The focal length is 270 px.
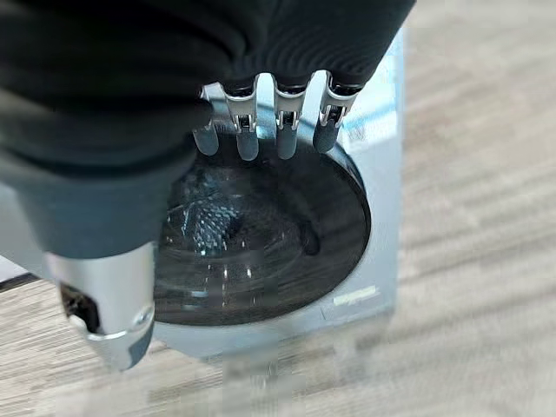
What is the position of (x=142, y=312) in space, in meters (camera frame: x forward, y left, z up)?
(0.087, 0.038, -0.029)

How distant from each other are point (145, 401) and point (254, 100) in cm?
87.4

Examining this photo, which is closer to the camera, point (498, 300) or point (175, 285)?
point (175, 285)

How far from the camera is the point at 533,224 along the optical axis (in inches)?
27.67

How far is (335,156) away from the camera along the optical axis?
0.29 meters

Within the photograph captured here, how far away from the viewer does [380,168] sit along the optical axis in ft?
1.06

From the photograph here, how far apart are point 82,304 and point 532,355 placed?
788 millimetres

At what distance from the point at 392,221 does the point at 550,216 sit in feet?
2.13

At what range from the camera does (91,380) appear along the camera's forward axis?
2.776 ft

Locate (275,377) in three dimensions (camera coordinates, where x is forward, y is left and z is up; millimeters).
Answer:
(671, -31, -381)

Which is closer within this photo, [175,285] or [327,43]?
[327,43]

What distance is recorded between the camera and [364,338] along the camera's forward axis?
661mm

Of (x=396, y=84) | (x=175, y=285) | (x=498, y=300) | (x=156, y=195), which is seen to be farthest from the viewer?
(x=498, y=300)

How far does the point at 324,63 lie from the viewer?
0.09m

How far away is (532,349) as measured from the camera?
1.784 ft

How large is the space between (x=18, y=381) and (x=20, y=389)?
0.133ft

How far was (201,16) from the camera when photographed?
0.05 metres

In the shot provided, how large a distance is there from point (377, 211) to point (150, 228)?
348mm

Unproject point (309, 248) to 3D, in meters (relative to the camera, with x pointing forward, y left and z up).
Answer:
(0.402, -0.068, -0.040)

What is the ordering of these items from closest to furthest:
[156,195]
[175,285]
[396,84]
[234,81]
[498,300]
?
[156,195] < [234,81] < [396,84] < [175,285] < [498,300]

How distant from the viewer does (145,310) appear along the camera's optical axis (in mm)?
90

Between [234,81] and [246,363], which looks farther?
[246,363]

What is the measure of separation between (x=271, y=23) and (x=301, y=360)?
731 millimetres
